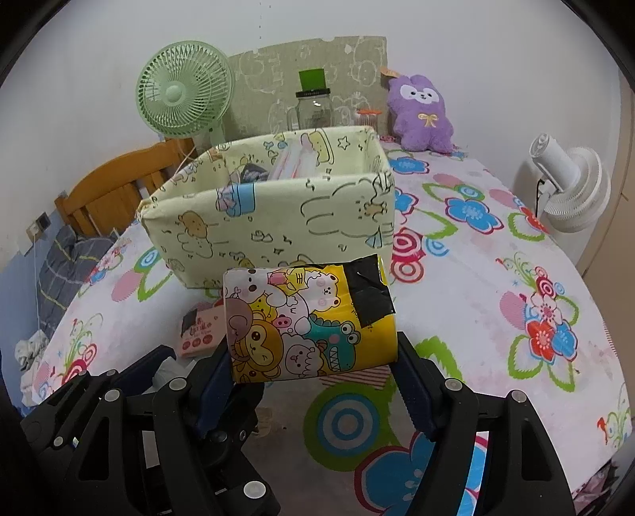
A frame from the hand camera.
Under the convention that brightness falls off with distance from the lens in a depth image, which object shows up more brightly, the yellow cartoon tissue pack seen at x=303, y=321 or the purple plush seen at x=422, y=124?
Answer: the yellow cartoon tissue pack
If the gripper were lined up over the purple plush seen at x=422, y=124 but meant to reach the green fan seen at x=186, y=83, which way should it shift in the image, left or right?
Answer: left
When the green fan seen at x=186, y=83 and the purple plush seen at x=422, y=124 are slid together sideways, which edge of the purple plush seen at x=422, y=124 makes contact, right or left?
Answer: left
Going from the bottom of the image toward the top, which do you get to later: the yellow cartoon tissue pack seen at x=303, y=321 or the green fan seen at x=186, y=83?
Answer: the green fan
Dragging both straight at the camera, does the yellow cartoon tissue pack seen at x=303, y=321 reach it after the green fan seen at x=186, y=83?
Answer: no
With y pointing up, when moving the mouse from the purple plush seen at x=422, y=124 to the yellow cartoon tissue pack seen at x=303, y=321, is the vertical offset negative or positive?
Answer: negative
